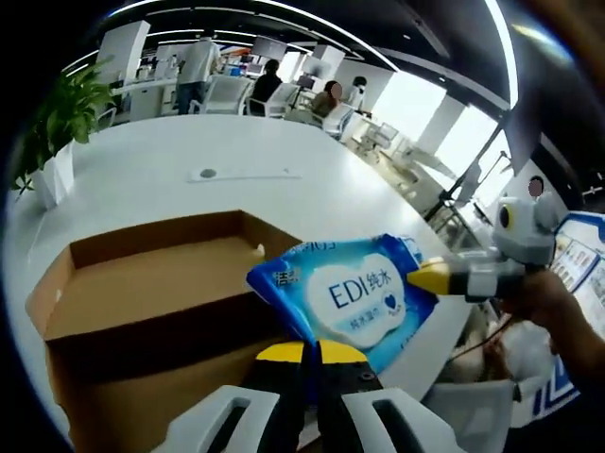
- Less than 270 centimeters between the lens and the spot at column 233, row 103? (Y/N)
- Y
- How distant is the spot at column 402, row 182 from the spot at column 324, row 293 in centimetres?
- approx 390.0 centimeters
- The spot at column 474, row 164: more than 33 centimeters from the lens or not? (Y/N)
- Y
